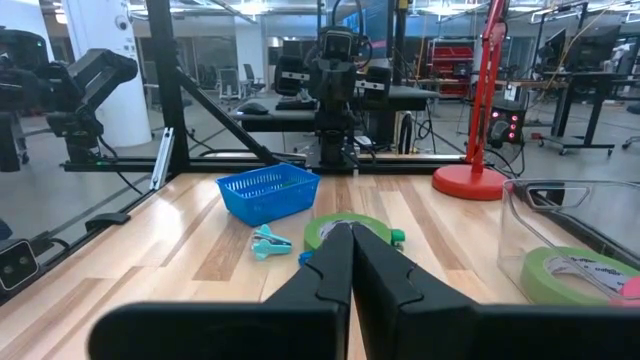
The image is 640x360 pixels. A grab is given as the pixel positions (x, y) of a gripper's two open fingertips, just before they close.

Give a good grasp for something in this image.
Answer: [[244, 244], [265, 260]]

